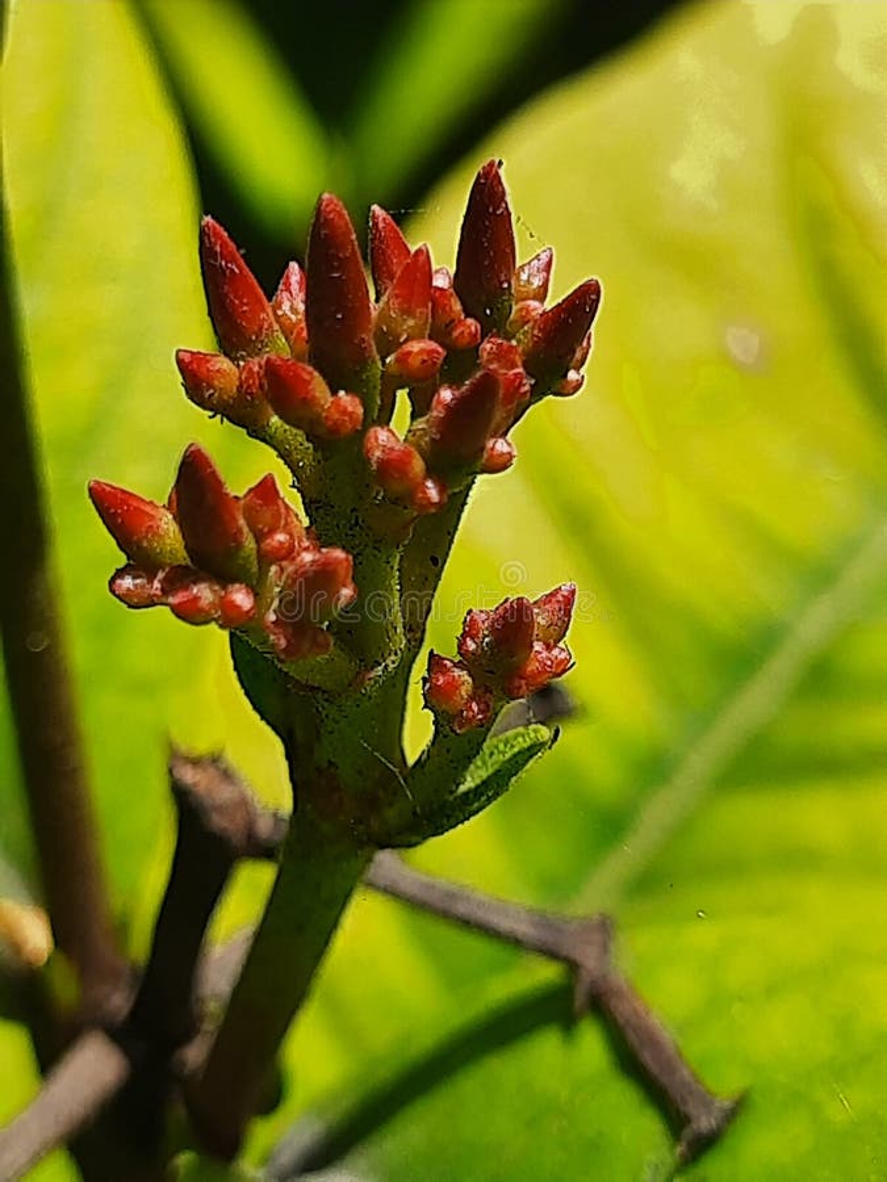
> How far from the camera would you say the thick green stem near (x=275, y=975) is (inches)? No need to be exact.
Approximately 5 inches.
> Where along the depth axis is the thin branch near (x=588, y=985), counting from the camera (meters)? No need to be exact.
Approximately 0.14 meters.
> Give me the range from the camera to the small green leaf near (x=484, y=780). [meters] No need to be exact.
Approximately 0.11 meters.
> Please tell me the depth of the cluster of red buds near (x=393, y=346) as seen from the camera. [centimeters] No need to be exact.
Approximately 10 centimeters.
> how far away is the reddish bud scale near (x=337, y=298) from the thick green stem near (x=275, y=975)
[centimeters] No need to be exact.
Approximately 3 centimeters.
